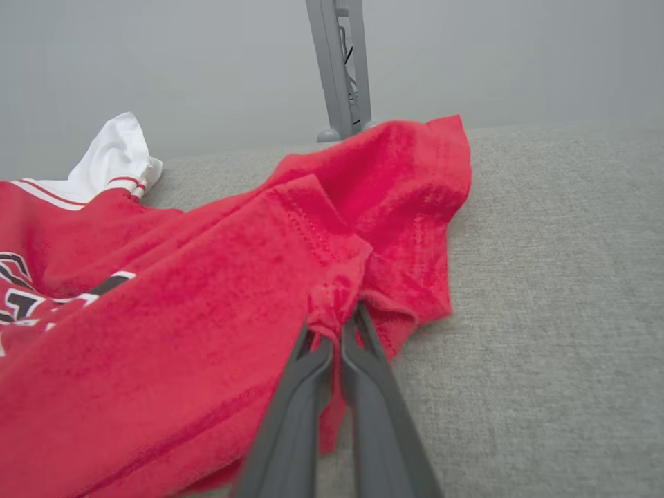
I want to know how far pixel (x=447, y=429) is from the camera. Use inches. 4.3in
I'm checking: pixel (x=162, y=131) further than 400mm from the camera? yes
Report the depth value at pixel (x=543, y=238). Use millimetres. 162mm
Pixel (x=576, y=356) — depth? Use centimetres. 11.9cm
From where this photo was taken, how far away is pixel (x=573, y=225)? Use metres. 0.166m
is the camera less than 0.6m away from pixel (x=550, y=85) yes
